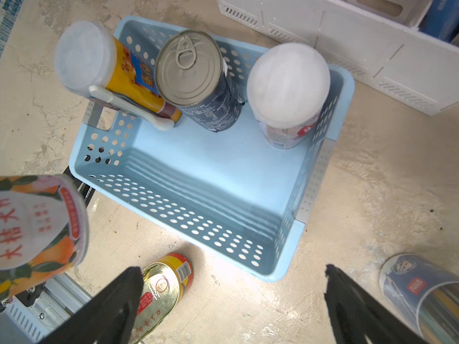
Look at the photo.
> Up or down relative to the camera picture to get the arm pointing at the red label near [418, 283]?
down
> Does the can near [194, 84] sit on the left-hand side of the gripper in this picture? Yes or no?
yes
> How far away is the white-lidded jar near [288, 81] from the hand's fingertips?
around 14 cm
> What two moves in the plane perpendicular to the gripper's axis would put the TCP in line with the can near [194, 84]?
left by 4 cm; up by 7 cm
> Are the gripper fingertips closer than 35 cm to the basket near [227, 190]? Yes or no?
yes
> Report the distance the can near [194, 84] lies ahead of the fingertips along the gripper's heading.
around 15 cm
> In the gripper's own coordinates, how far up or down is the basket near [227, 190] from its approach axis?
down by 7 cm
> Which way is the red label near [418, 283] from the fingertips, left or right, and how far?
right by 18 cm
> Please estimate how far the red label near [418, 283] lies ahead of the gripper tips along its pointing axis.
around 6 cm
